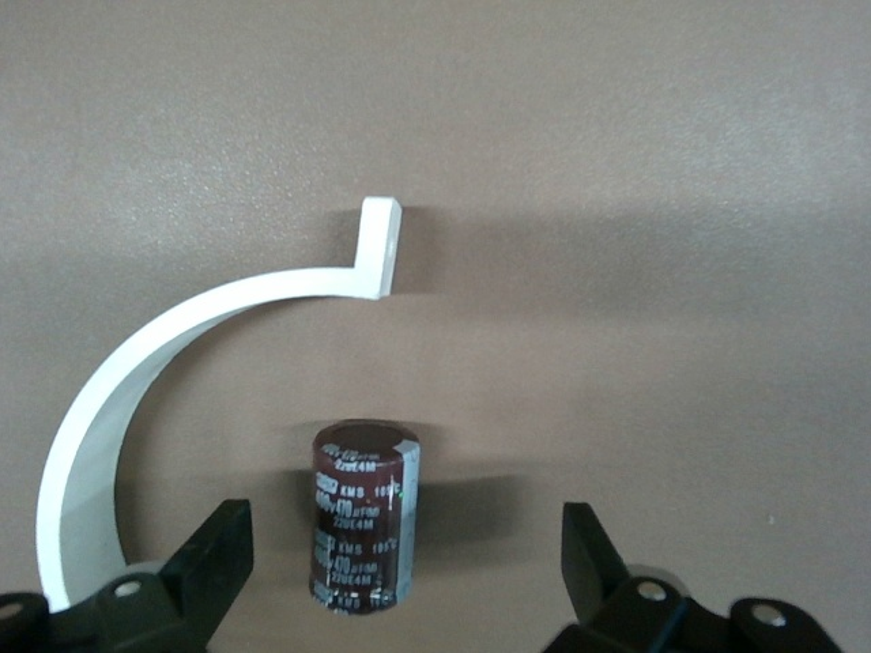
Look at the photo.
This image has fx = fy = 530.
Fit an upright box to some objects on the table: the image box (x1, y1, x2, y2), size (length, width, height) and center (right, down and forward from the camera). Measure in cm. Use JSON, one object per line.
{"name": "brown cylindrical capacitor", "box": [309, 420, 419, 614], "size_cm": [4.6, 2.8, 2.9], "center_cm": [-1.9, 5.2, 15.1]}

